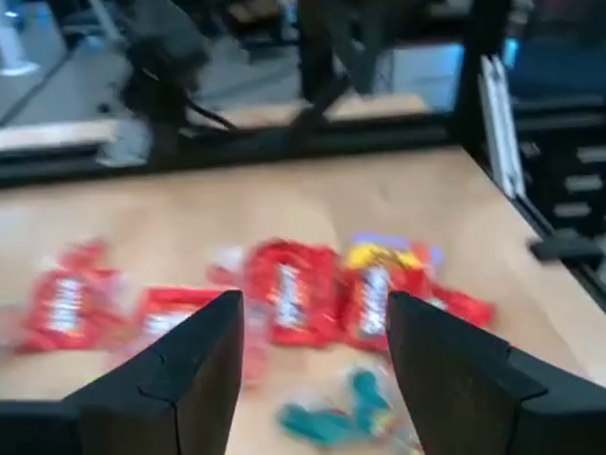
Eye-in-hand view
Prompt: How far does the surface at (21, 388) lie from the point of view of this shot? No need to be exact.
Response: 12 inches

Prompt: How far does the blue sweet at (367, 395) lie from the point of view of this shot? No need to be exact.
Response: 11 inches

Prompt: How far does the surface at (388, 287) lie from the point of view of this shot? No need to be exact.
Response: 14 inches

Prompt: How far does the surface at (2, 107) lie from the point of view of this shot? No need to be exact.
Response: 114 inches

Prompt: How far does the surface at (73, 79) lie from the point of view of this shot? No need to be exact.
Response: 128 inches

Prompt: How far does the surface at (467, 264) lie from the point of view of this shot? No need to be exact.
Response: 15 inches

